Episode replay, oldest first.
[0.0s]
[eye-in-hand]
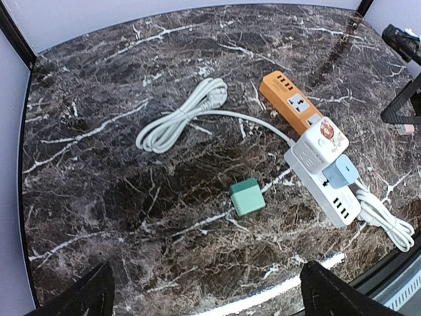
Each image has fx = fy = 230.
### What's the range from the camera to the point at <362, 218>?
303 mm.

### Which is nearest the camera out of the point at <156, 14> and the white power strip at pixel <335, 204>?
The white power strip at pixel <335, 204>.

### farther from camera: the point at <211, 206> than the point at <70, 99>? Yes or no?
No.

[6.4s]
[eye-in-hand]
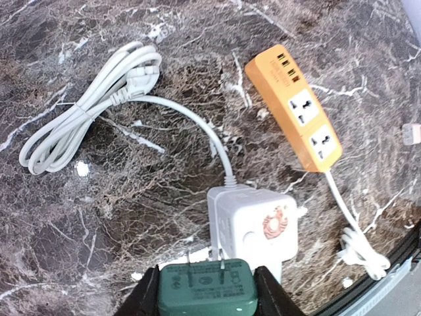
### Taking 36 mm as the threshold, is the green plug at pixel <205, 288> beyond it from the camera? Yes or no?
Yes.

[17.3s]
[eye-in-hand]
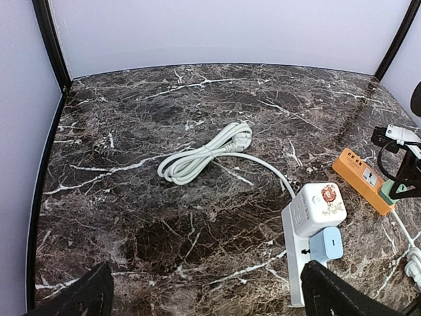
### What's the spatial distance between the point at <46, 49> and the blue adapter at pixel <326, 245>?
704 mm.

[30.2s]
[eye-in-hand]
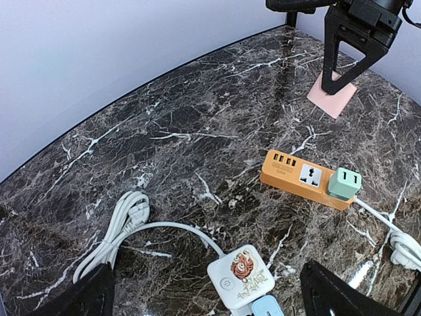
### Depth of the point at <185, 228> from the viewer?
324 mm.

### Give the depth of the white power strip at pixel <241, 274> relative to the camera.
205 mm.

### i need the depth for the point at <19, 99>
369 mm.

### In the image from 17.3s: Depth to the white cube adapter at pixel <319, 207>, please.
251 mm.

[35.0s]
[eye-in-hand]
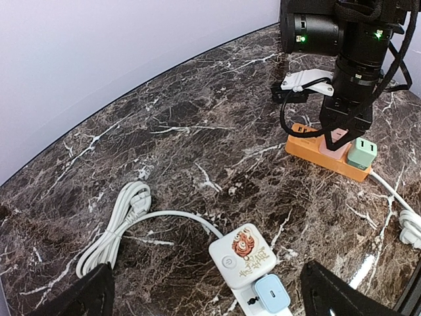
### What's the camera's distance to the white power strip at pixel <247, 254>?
211 mm.

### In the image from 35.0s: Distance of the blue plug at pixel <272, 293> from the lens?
199 mm.

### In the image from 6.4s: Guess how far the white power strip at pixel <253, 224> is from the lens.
162 mm.

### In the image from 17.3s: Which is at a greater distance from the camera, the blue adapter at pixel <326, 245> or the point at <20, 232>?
The point at <20, 232>.

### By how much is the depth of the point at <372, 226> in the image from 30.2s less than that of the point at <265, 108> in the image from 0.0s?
107 mm.

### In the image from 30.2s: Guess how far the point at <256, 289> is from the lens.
194 mm.

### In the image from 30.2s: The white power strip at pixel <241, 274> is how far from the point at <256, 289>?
21 mm.

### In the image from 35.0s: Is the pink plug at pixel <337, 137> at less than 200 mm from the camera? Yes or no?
No.

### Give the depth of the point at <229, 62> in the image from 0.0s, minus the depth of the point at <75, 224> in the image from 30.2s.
96 mm.

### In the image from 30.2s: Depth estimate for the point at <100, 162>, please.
414 mm.

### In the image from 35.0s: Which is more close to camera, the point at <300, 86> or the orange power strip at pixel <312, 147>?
The point at <300, 86>.

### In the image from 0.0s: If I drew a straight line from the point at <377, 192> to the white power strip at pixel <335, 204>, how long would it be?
136 mm.

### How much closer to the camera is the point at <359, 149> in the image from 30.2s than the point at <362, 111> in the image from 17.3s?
165 mm.

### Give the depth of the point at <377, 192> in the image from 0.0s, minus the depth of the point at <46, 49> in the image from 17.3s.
-85 mm.

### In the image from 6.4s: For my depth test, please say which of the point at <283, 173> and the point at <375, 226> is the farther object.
The point at <375, 226>.

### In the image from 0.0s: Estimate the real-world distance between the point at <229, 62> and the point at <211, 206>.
295 mm.

